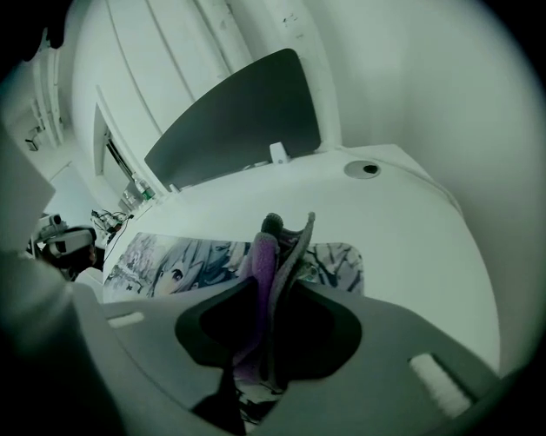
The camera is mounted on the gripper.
**Question:** In terms of distance to the camera, which is greater: the spot at pixel [284, 128] or the spot at pixel [260, 171]?
**Answer:** In terms of distance to the camera, between the spot at pixel [284, 128] and the spot at pixel [260, 171] the larger belongs to the spot at pixel [260, 171].

**Question:** Which is farther from the spot the photo was taken from, the spot at pixel [239, 231] or the spot at pixel [345, 280]?
**Answer:** Out of the spot at pixel [239, 231] and the spot at pixel [345, 280], the one further from the camera is the spot at pixel [239, 231].

**Question:** From where this photo was taken, how far away is the spot at pixel [223, 231]? Give it in mm. A rough figure will do.
**Answer:** The spot at pixel [223, 231] is at a depth of 220 mm.

**Question:** Give the depth of the spot at pixel [299, 287] relative to the camera. Give it in mm. A rough figure will do.
**Answer:** In camera coordinates, the spot at pixel [299, 287] has a depth of 78 mm.

